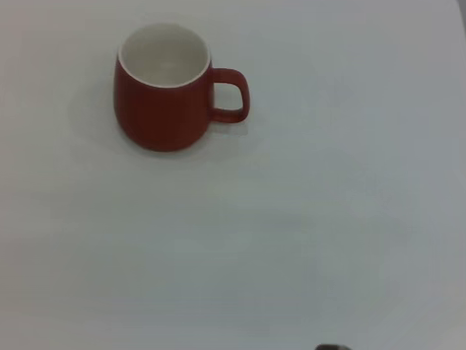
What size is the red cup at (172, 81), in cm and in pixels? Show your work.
True size ≈ 11.2 cm
Endpoints: (147, 26), (199, 138)
Apparent size = √((199 - 147)² + (138 - 26)²) = 123 px
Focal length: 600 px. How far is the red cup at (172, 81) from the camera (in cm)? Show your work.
Depth = focal length · true size / apparent size = 600 · 11.2 / 123 = 54.6 cm
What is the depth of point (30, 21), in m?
0.642
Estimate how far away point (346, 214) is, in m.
0.562
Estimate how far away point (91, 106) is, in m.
0.595
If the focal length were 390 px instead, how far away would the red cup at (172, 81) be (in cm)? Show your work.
Depth = focal length · true size / apparent size = 390 · 11.2 / 123 = 35.5 cm
